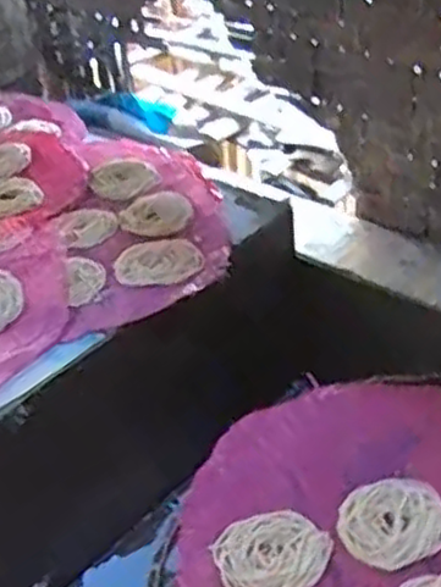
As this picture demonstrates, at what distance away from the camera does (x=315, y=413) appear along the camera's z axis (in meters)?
0.64

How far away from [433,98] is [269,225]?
25.2 cm

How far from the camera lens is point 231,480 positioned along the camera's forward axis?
599 mm

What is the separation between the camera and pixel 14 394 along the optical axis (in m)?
0.65

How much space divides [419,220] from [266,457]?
20.22 inches

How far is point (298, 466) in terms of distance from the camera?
611mm

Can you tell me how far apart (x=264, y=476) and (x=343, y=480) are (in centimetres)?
5.9

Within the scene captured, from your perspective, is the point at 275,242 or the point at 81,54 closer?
the point at 275,242

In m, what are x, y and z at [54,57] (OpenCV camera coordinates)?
(-0.273, -0.386, 1.384)

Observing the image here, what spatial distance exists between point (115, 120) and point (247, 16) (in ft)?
1.12

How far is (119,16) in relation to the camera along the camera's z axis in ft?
4.11

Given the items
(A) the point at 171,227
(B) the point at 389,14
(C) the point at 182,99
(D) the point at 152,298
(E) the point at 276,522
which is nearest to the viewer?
(E) the point at 276,522

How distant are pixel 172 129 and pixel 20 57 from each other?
286 millimetres

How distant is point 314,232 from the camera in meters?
1.05

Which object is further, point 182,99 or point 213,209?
point 182,99

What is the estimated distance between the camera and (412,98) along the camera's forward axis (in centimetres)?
95.1

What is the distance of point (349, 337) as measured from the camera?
2.928 ft

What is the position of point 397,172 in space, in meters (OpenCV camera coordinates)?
(0.215, -0.146, 1.018)

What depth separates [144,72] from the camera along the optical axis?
1493 mm

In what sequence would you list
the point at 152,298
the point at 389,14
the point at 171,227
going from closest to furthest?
the point at 152,298, the point at 171,227, the point at 389,14

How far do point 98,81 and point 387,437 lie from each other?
949 millimetres

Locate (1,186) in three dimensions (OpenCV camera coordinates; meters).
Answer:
(-0.229, -0.112, 0.877)

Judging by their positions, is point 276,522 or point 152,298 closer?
point 276,522
